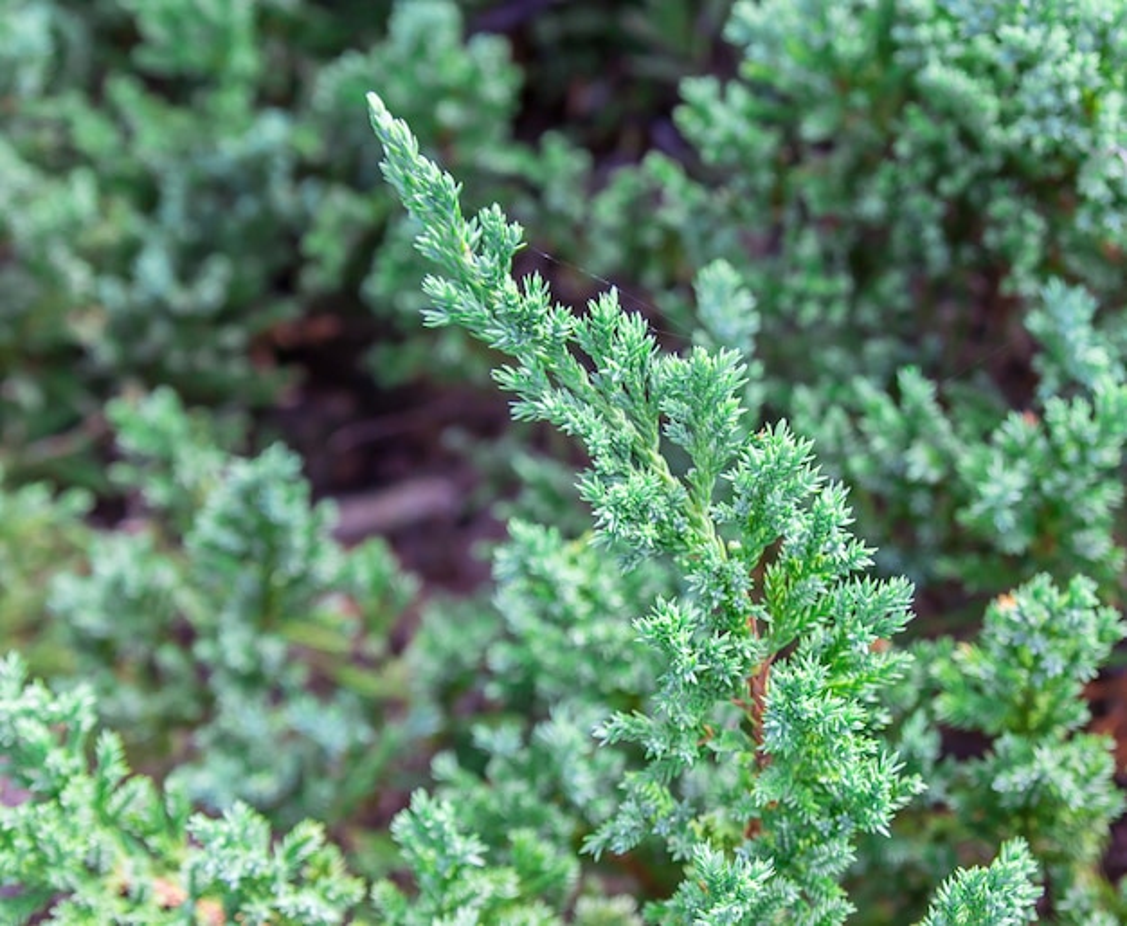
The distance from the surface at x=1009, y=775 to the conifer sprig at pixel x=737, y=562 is 88 millimetres.
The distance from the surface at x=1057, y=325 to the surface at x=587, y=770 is 148 millimetres.
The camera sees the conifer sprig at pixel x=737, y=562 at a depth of 354 millimetres.
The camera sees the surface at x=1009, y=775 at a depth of 396 millimetres.
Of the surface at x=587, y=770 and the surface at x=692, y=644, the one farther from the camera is the surface at x=587, y=770.
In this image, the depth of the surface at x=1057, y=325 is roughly 427 millimetres.
